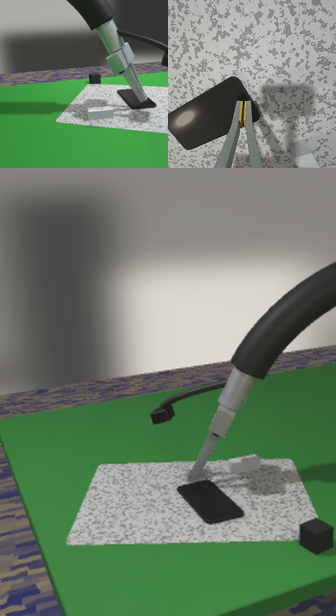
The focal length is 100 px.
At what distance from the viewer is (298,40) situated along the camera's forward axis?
11.6cm

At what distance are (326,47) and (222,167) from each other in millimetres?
155

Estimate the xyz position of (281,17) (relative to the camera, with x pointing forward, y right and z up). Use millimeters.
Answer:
(112, 34, 76)

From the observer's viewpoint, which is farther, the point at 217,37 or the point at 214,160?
the point at 214,160

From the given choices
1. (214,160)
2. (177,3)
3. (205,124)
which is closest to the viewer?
(177,3)

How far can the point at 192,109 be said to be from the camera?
0.151m

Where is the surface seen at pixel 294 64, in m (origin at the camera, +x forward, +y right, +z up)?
(0.124, 0.053, 0.024)

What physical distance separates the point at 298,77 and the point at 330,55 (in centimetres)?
4.3

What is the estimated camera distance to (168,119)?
16.2 centimetres

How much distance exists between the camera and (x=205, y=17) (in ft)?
0.400

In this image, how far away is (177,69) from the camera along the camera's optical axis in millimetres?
145

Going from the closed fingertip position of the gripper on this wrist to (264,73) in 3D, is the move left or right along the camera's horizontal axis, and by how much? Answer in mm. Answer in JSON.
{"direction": "right", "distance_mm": 26}

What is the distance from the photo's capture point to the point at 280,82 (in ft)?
0.432

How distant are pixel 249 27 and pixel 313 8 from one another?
0.236ft

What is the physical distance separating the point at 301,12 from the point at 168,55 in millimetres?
183

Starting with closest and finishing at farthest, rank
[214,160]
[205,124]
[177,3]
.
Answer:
[177,3]
[205,124]
[214,160]

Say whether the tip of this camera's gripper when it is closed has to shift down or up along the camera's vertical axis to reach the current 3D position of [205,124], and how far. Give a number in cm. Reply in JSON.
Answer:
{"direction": "down", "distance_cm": 3.7}

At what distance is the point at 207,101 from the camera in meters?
0.144

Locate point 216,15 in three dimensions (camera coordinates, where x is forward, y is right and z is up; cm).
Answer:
(12.0, -4.3, 8.4)

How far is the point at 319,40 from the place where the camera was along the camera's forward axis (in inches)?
4.47

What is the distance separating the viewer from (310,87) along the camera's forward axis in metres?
0.128

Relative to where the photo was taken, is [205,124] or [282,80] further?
[205,124]

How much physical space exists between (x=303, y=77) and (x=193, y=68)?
15.3cm

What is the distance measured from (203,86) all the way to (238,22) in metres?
0.099

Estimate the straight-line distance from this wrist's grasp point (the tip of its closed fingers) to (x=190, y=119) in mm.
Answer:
99

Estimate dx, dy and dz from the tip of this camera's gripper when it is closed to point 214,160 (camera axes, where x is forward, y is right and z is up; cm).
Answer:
(6.4, -6.2, -11.7)

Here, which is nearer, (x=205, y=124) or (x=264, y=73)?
(x=264, y=73)
